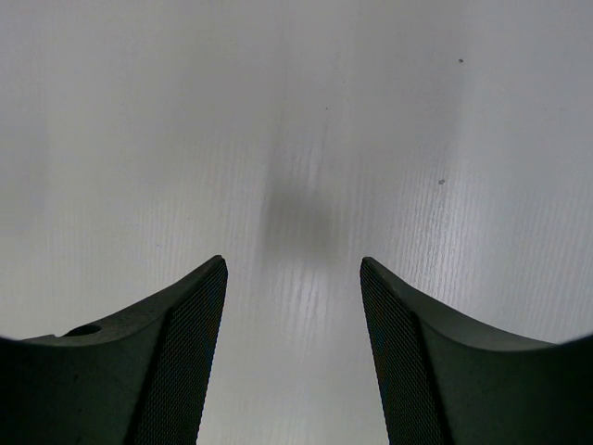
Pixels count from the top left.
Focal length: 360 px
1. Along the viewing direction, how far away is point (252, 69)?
0.226 m.
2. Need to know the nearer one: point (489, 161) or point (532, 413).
Point (532, 413).
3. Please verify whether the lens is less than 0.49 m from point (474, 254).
Yep.
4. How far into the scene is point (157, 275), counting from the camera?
0.254 m.
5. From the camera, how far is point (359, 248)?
0.233 m.
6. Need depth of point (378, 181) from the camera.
0.226 m.
